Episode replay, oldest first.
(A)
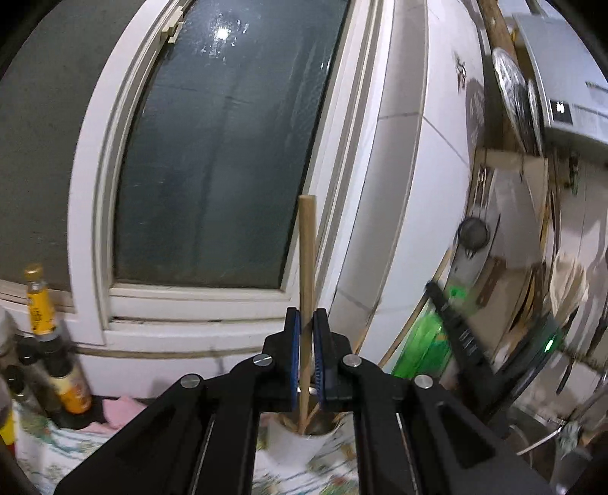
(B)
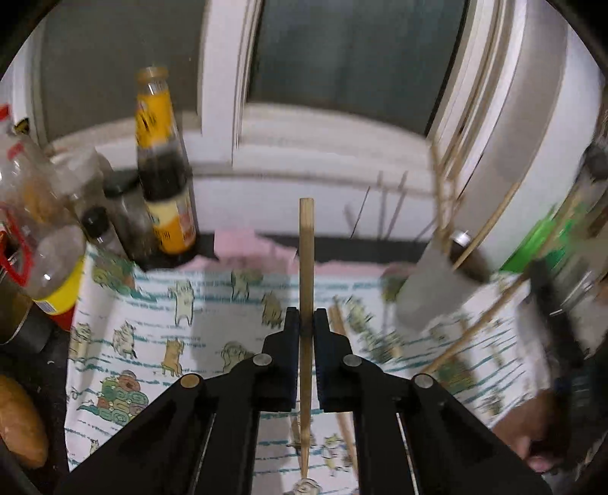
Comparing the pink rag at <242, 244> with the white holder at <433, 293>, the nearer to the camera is the white holder.
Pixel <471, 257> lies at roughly twenty-four centimetres from the camera.
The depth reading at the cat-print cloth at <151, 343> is twenty-one centimetres.
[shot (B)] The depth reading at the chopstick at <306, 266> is eleven centimetres.
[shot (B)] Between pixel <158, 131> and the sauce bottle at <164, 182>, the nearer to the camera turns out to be pixel <158, 131>.
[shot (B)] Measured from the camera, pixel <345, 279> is thirty-three centimetres away.
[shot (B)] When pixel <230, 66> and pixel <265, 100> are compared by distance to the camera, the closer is pixel <230, 66>.
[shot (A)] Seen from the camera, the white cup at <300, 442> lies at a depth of twenty centimetres.
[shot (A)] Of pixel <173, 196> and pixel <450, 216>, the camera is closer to pixel <173, 196>.
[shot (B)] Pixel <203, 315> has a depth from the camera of twenty-five centimetres.
